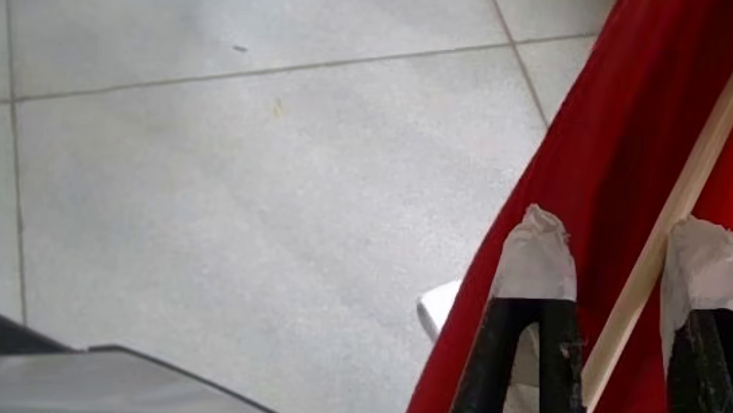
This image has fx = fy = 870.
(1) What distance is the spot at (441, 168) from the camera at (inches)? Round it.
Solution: 42
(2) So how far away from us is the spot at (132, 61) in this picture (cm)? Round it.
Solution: 118
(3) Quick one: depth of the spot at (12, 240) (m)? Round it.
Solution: 1.02
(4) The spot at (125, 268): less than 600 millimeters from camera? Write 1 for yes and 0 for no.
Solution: 0
